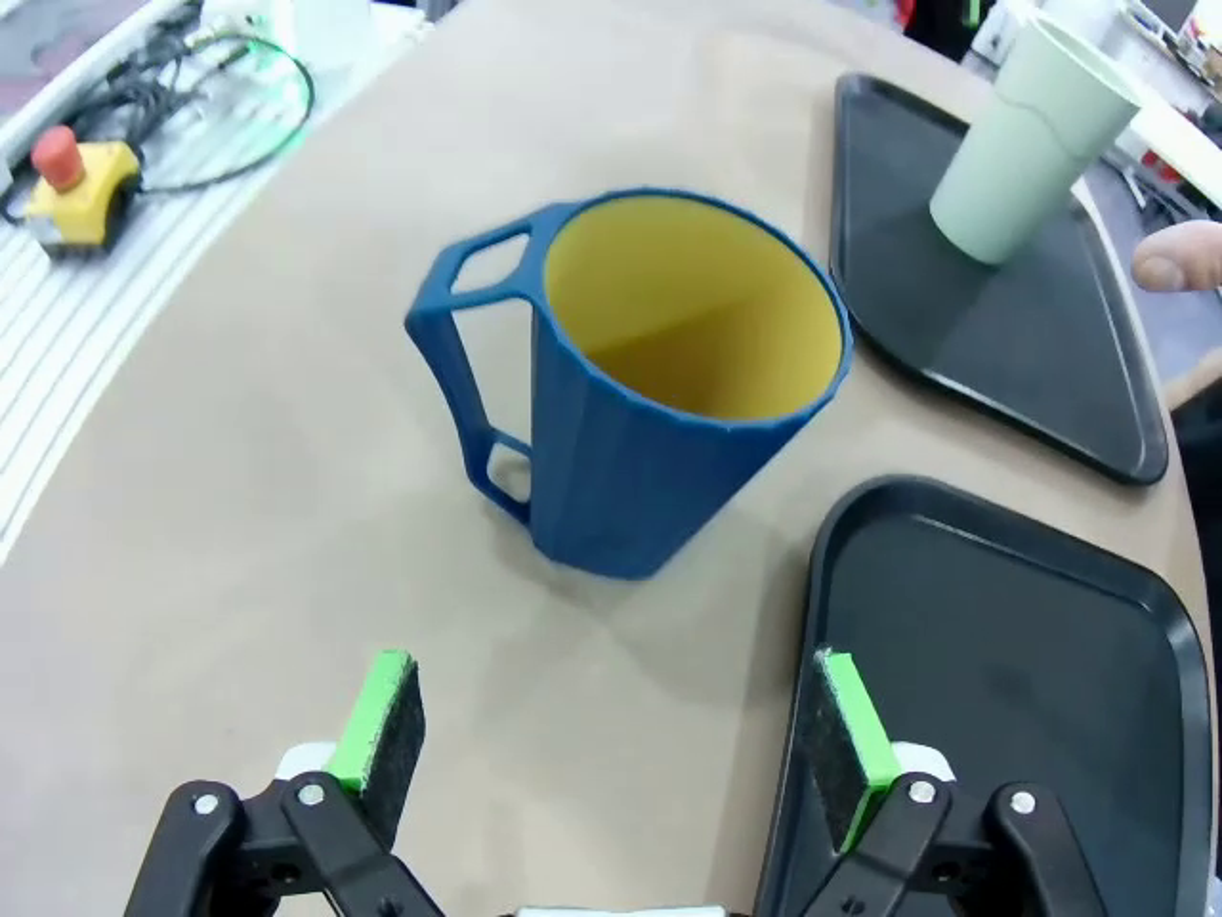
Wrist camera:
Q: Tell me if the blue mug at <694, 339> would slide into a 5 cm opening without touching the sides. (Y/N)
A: N
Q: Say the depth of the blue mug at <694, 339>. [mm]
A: Approx. 214 mm
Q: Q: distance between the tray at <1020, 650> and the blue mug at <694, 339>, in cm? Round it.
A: Approx. 20 cm
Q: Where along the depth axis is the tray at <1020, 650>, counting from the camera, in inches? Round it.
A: Approx. 10 in
